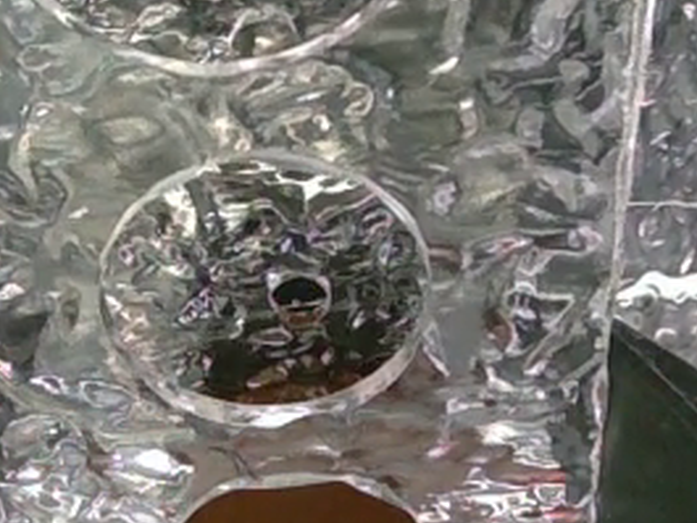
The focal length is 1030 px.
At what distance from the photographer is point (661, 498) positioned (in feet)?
0.340

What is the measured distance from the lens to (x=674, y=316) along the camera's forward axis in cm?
21.2

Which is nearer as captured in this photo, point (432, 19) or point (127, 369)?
point (432, 19)

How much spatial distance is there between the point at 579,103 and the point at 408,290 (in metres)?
0.025

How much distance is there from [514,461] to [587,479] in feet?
0.040

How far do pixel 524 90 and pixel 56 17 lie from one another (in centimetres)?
4.2

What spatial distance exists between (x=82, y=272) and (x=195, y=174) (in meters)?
0.016

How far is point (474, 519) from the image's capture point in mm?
123

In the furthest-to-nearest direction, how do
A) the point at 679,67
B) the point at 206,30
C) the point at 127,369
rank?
the point at 679,67 → the point at 127,369 → the point at 206,30

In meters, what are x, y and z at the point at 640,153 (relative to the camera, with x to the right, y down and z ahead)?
(0.053, -0.020, 0.188)

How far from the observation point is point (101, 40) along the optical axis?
0.288 ft

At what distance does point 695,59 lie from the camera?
17.7cm

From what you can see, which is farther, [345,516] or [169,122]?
[345,516]

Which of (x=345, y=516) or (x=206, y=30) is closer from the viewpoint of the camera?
(x=206, y=30)

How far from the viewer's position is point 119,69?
8.9cm

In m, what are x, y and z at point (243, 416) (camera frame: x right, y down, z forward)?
(-0.011, 0.017, 0.112)

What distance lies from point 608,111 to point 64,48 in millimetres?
49

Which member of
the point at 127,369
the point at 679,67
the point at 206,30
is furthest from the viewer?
the point at 679,67

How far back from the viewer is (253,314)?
10.5 cm

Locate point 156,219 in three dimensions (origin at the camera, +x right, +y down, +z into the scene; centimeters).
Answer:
(-1.8, -0.4, 9.8)

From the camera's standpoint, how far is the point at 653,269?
205 millimetres

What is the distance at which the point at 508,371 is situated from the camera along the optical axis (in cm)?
11.1

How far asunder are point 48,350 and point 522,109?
0.054 metres
